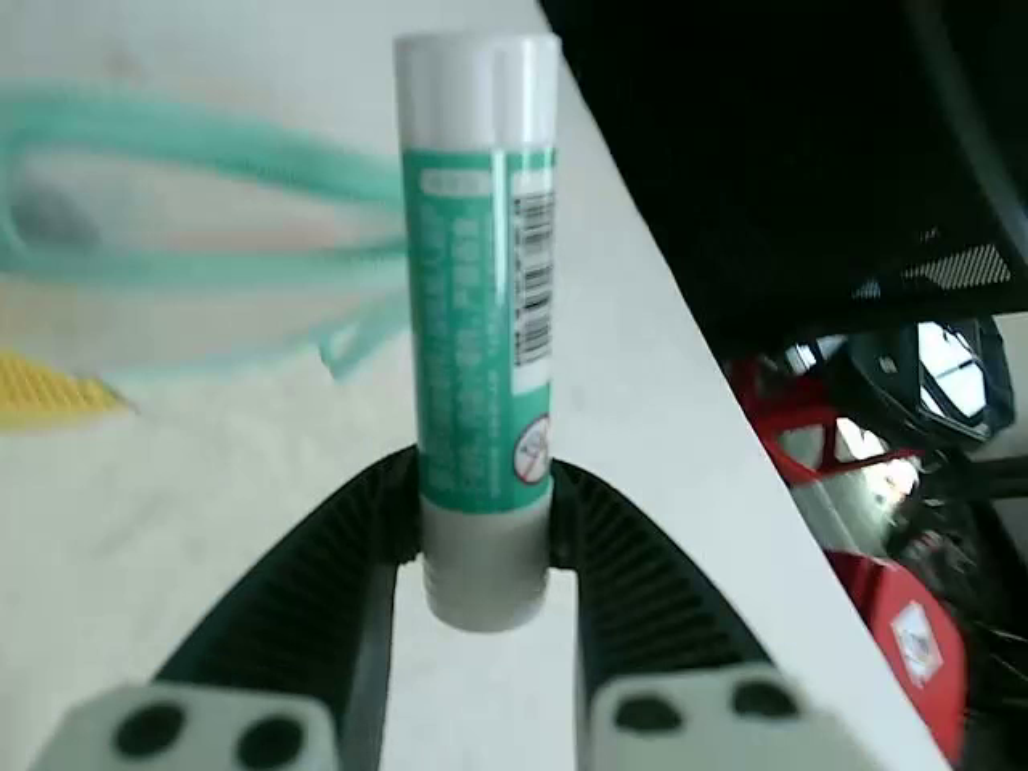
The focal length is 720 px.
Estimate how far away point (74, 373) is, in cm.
30.8
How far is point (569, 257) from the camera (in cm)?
49.3
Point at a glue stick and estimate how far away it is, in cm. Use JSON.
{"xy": [476, 95], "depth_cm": 9.6}
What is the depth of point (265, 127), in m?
0.388
